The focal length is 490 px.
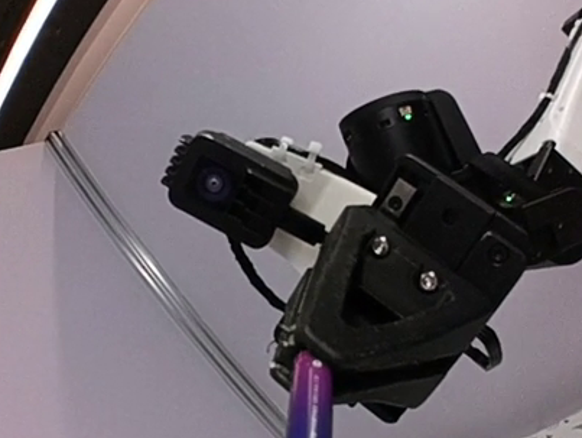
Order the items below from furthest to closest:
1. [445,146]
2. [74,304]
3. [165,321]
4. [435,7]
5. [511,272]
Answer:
[165,321] → [74,304] → [435,7] → [445,146] → [511,272]

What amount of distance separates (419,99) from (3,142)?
2778 millimetres

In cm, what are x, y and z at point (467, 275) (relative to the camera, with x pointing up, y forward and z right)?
(-2.0, 16.8, 6.3)

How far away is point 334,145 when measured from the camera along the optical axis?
28.04 inches

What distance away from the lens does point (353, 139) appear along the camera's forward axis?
274 mm

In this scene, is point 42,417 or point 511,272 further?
point 42,417

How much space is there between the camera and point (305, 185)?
21.4cm

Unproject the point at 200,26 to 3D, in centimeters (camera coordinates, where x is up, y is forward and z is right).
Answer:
(30.9, 74.8, -14.9)

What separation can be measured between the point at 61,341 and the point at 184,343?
24.8 centimetres

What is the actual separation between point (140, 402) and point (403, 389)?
0.697 metres

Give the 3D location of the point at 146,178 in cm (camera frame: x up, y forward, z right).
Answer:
(7.4, 87.4, -26.4)

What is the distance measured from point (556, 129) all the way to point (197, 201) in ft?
0.757

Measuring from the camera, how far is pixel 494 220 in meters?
0.172

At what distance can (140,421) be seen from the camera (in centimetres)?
71.6

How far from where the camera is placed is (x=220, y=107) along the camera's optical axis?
77.3 cm

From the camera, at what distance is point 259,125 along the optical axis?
2.469ft

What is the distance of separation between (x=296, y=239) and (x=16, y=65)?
2.255m

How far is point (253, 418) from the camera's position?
884mm

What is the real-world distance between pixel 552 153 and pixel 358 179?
0.120 meters

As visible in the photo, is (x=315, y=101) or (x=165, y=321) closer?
(x=315, y=101)

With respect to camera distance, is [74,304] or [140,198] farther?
[140,198]

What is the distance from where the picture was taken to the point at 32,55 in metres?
2.201

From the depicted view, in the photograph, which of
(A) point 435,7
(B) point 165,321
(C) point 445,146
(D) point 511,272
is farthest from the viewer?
(B) point 165,321
